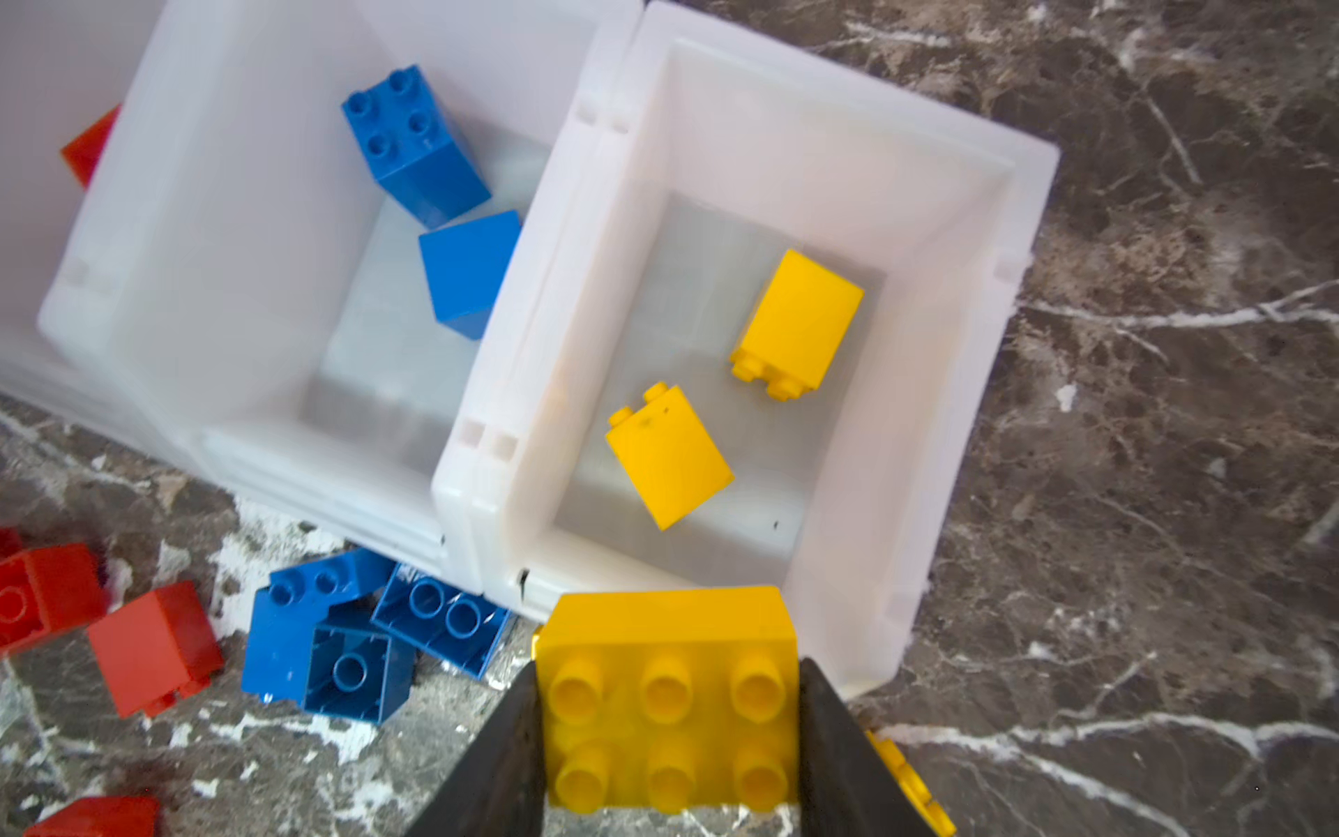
Question: Would the blue lego at x=411, y=144 have to shift to the right or to the left to be centred horizontally in the shot?
Answer: right

Question: Moving the blue lego at x=411, y=144 toward the white bin at x=760, y=152: is that a move to the left or to the right in this view?
Answer: right

Question: The yellow brick at x=662, y=446 stays put; if you carried the blue lego at x=411, y=144 there, would you move it right or left across the image?
Answer: right

Question: Would the yellow brick at x=662, y=446 turn out too wide for fingers spreading to 2 cm? (yes/no)
Answer: Yes.

Question: Hey, how would you shift the yellow lego at x=783, y=353 so it ends up where the white bin at x=760, y=152 is? Use the camera's left/right, up/down and forward/back. [centimetres] Positive means right and up and forward.
Answer: [-1.1, 6.1, -1.2]

Question: What vertical direction in the picture is the yellow lego at x=783, y=353 from the blue lego at x=411, y=144, up or down?
Answer: down

Question: Using the yellow brick at x=662, y=446 as the anchor, which vertical direction in the image is the white bin at x=760, y=152? Answer up or down.
Answer: up

